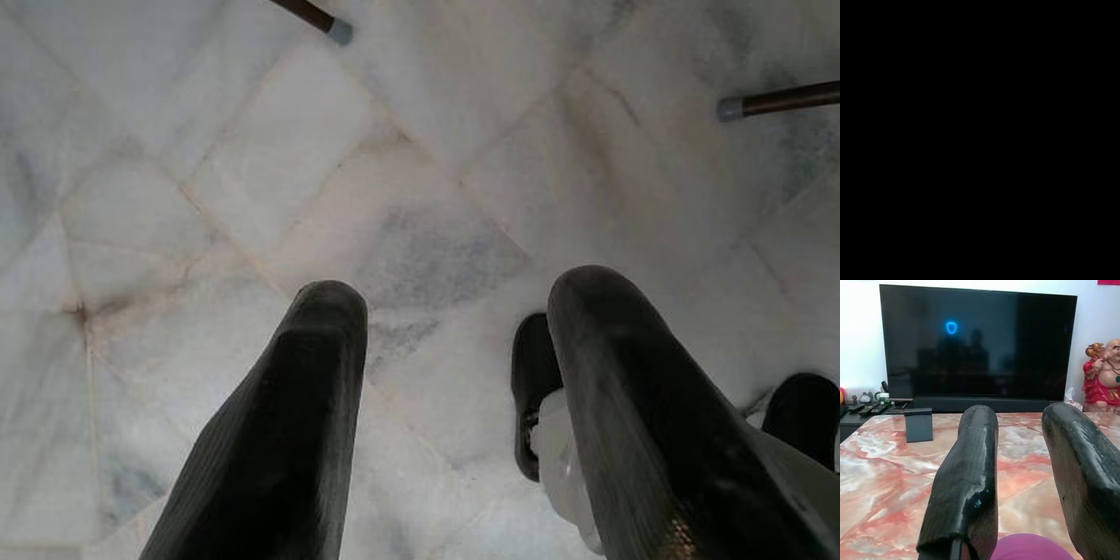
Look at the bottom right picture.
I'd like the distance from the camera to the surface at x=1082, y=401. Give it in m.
1.615 m

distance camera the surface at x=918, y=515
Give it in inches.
13.5 in

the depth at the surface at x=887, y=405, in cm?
143.2 cm

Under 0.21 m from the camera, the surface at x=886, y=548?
no

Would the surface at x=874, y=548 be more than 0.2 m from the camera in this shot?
yes

